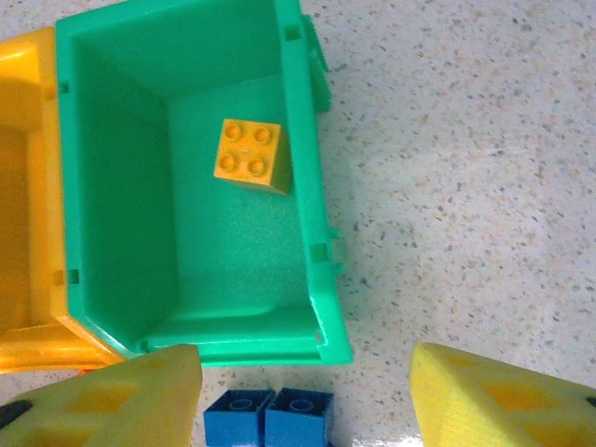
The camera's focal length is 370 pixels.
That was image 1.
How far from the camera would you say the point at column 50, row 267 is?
168mm.
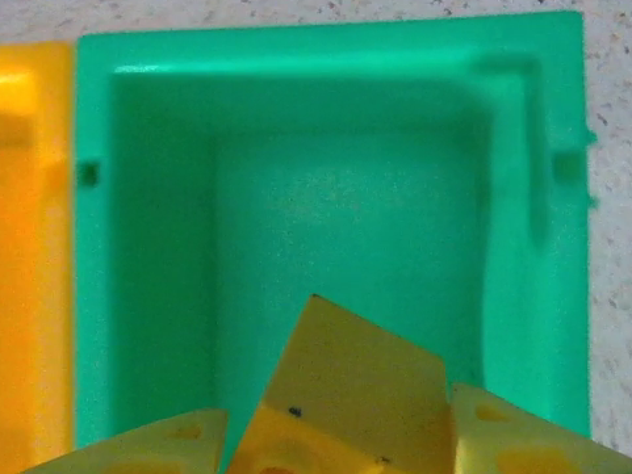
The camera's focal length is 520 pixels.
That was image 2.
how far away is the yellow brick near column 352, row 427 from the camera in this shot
78mm.
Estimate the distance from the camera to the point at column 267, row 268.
196mm.
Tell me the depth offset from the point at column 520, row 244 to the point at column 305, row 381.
-44mm.
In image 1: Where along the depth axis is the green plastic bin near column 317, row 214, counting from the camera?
140mm.
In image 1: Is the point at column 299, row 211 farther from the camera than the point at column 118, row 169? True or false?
False.
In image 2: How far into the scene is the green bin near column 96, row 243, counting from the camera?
125mm.
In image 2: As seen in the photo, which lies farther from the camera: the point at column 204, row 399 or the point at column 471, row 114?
The point at column 204, row 399.
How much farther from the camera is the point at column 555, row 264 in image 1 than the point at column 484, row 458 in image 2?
120mm.
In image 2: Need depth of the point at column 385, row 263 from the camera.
190mm.
